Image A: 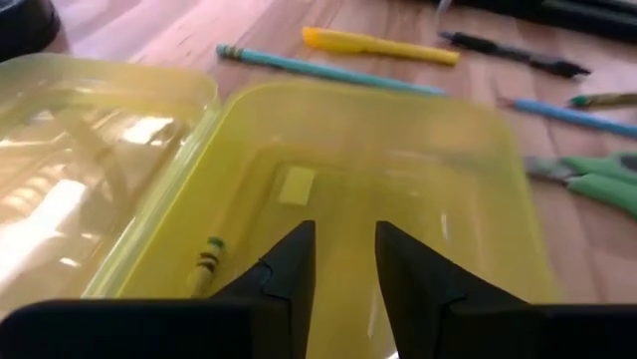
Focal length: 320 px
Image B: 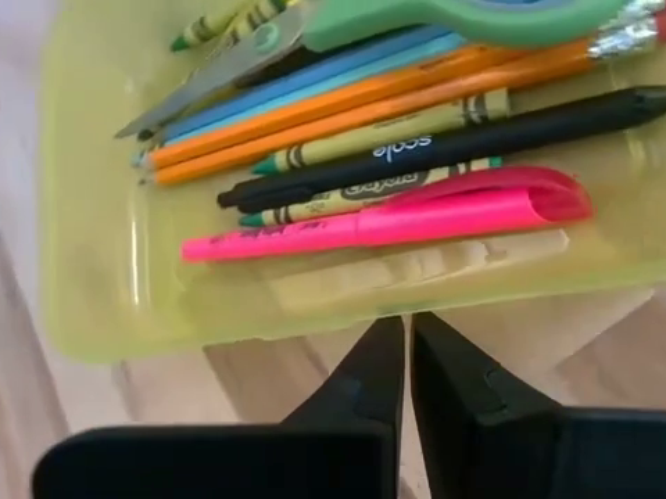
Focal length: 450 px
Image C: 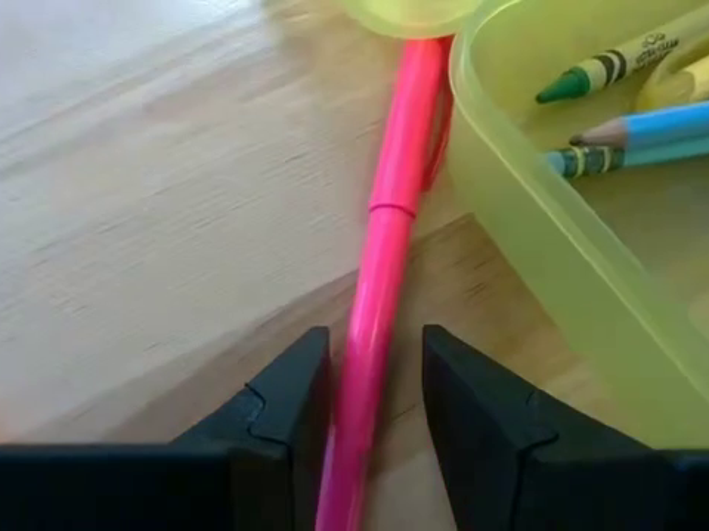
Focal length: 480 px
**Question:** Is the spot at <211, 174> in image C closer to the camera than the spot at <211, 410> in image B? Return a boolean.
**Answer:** True

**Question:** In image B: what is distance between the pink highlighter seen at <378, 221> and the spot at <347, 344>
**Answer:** 44 mm.

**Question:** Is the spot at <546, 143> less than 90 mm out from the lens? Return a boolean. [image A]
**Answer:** False

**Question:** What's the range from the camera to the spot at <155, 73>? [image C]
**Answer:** 126 mm.

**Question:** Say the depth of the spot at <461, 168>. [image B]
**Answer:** 121 mm.

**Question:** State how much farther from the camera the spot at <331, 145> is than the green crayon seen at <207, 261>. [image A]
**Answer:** 51 mm.

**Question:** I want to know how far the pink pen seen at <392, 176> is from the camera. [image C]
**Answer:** 108 mm.

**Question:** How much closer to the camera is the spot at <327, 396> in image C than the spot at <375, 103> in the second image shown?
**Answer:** 36 mm.

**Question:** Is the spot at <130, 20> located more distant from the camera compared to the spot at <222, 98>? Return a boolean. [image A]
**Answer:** True

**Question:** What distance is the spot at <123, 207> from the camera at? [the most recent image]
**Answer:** 115 mm.

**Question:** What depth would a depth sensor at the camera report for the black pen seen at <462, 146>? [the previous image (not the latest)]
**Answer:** 118 mm.

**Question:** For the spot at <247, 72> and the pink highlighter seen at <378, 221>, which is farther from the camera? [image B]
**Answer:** The spot at <247, 72>.

